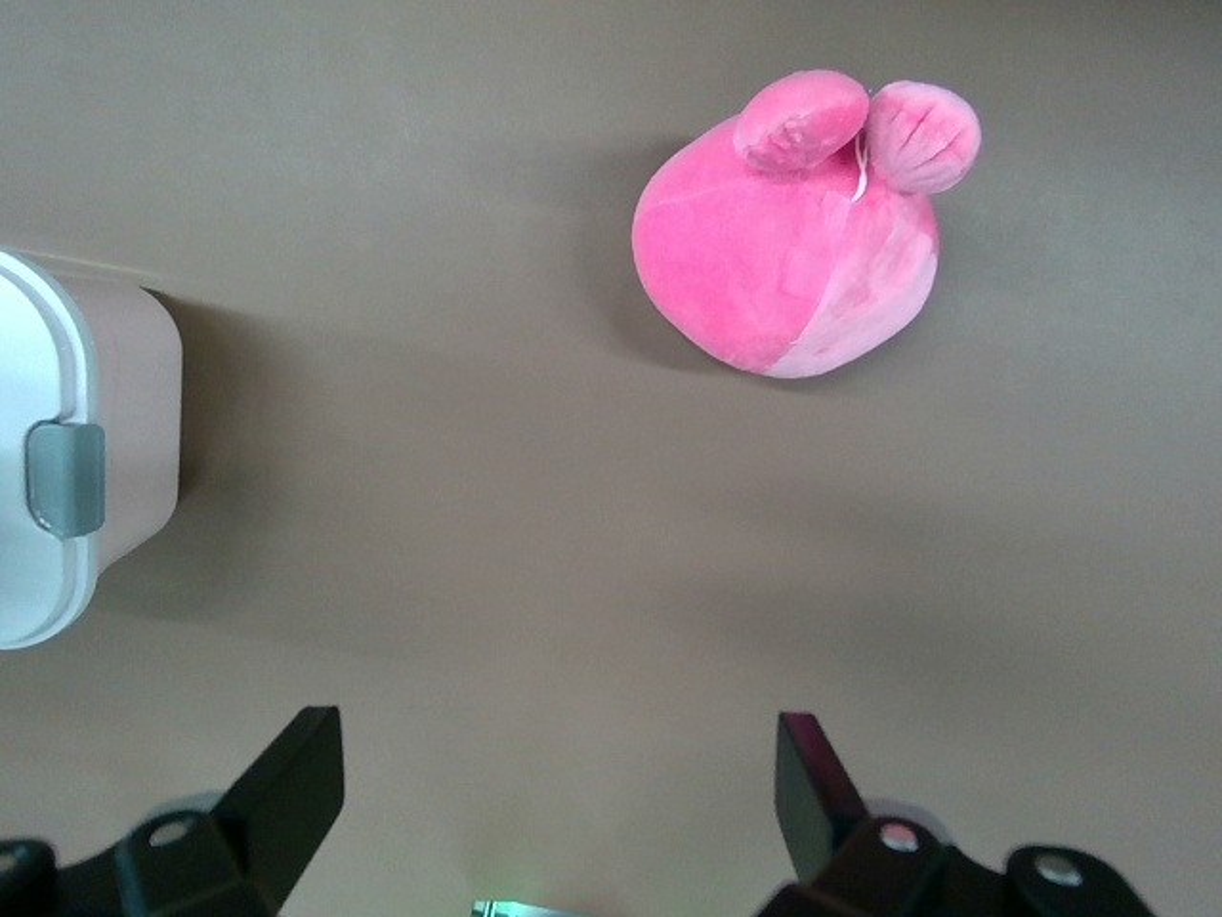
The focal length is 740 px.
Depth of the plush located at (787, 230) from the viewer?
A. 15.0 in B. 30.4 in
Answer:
A
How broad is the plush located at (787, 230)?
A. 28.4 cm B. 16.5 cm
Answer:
B
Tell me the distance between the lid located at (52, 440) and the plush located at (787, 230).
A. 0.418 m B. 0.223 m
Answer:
A
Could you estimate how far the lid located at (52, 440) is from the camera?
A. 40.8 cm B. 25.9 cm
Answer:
A
